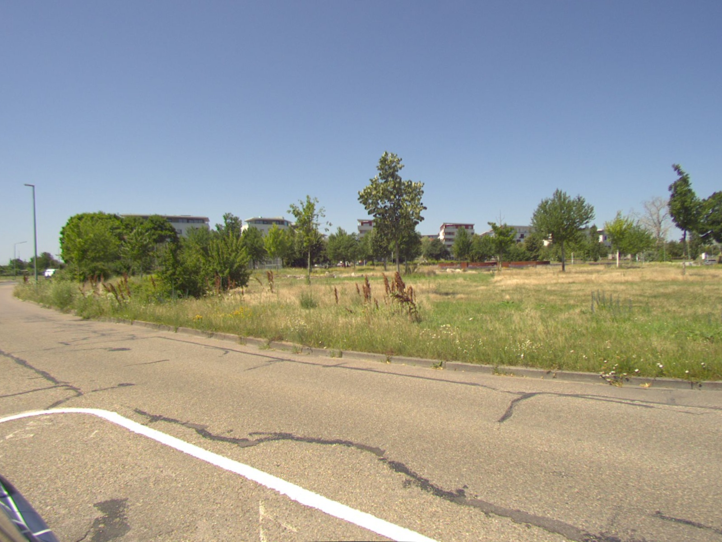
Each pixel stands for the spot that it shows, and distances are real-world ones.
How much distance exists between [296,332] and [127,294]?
13.0m

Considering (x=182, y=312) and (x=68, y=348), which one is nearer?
(x=68, y=348)

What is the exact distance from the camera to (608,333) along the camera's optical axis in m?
8.56

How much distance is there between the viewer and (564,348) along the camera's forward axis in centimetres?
733

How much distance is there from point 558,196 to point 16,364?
40298 mm

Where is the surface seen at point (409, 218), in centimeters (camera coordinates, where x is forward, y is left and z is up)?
(1784, -193, 201)

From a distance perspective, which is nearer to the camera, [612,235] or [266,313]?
[266,313]

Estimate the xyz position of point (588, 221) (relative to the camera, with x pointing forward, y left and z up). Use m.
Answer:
(38.92, -19.73, 4.15)

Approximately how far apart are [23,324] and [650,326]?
18198 mm

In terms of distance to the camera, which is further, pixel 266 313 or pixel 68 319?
pixel 68 319

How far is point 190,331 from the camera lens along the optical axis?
1149 cm

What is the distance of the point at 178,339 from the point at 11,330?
6.43 m

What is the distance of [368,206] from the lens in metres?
18.8

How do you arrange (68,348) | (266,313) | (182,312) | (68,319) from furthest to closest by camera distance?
1. (68,319)
2. (182,312)
3. (266,313)
4. (68,348)

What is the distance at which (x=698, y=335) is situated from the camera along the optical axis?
7514 millimetres

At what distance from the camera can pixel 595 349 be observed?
22.6ft

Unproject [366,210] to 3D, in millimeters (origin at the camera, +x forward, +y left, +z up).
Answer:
(19047, -233, 2495)

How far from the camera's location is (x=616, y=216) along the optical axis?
171ft

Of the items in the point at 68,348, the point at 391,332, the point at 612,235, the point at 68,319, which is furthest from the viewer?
the point at 612,235

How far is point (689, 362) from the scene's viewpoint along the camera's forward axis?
593cm

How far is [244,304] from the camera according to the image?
588 inches

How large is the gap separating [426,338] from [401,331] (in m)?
0.54

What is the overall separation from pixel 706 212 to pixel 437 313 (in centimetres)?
2356
